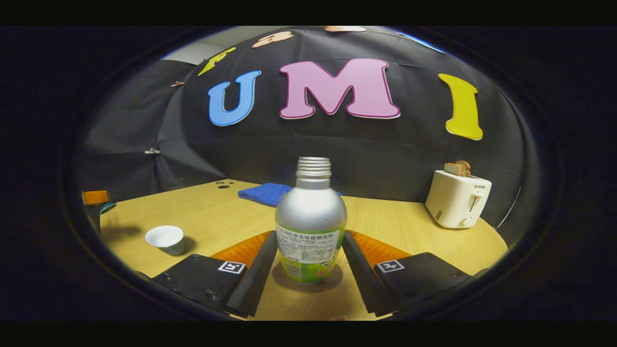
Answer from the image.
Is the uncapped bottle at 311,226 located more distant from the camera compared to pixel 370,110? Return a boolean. False
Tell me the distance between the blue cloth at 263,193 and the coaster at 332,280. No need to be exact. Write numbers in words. Thirty-six centimetres
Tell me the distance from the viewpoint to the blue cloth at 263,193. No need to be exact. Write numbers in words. Forty-four centimetres
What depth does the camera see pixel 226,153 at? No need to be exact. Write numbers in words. Sixty centimetres
